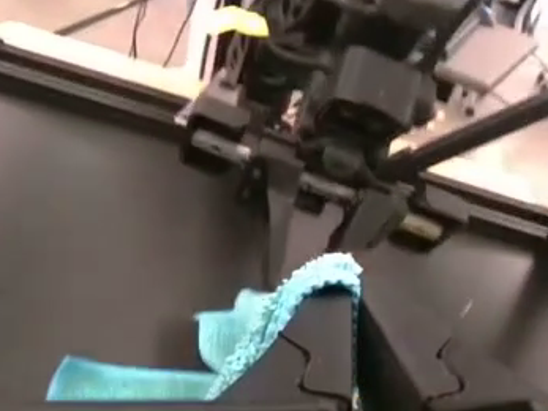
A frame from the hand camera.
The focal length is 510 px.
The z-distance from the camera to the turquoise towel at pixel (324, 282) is 10 cm.
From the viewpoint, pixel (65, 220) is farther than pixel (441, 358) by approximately 35 cm.
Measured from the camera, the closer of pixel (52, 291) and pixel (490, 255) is pixel (52, 291).
